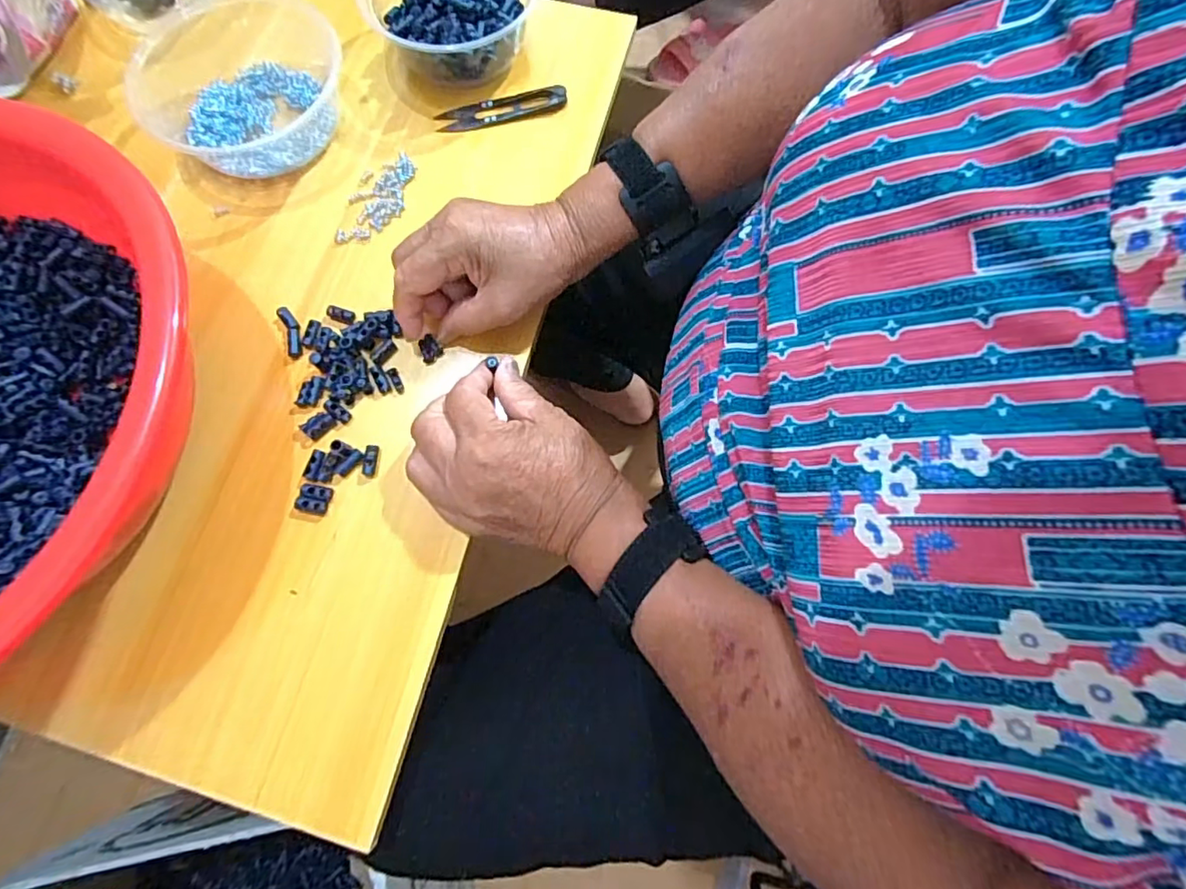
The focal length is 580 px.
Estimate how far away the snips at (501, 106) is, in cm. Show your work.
Opposite edges: (438, 124), (567, 97)
Actual span ~ 10.3 cm
Span in the image = sqrt((567 - 438)**2 + (124 - 97)**2) = 132 px
Distance = focal length * actual span / span in the image = 580 * 10.3 / 132 = 45.3 cm
